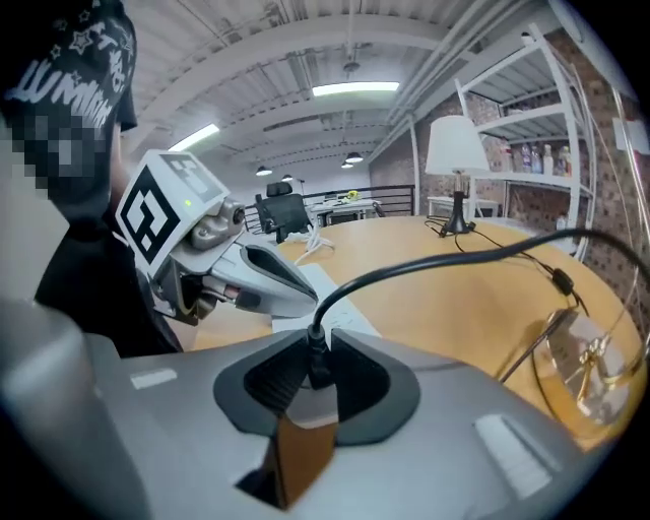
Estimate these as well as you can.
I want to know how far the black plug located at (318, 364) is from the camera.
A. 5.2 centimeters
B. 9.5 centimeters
B
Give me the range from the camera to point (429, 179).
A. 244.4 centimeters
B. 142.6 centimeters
A
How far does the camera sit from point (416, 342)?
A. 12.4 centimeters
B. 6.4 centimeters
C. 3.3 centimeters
A
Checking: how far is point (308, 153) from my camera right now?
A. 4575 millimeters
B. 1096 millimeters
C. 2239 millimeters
A
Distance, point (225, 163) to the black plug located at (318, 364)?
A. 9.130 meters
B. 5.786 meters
B
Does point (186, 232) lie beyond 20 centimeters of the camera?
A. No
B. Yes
A
